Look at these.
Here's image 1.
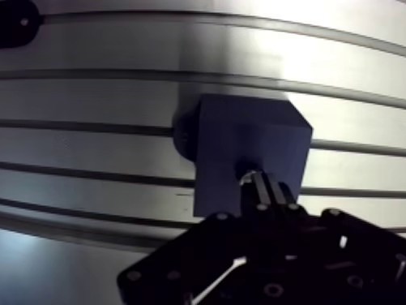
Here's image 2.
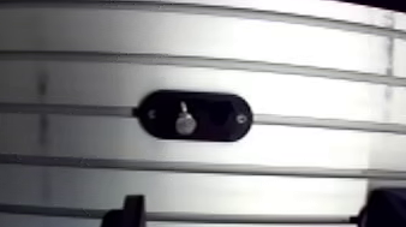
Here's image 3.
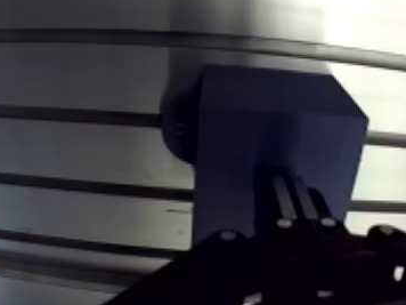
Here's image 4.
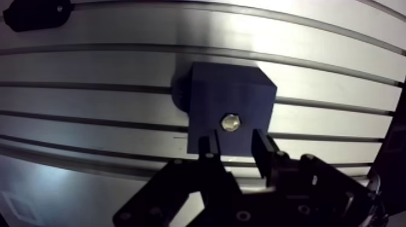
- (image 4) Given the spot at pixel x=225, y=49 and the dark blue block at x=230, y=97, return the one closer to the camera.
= dark blue block at x=230, y=97
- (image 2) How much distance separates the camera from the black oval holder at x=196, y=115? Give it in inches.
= 16.6
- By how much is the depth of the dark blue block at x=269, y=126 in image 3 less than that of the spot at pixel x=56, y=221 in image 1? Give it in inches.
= 5.3
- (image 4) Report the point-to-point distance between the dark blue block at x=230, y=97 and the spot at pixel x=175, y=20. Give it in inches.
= 4.2
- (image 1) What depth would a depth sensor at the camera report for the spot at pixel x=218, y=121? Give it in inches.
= 7.6
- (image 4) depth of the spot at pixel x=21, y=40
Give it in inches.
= 9.4
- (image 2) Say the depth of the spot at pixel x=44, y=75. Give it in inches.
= 16.2
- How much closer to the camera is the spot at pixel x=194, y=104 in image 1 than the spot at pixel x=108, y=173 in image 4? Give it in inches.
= 2.2
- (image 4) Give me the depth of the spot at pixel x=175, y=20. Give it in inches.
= 9.1
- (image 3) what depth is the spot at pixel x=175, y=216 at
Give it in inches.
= 11.4
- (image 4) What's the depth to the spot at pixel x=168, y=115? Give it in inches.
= 11.1
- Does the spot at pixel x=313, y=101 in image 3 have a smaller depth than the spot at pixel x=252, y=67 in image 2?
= yes
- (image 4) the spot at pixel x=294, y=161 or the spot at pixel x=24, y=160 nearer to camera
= spot at pixel x=294, y=161
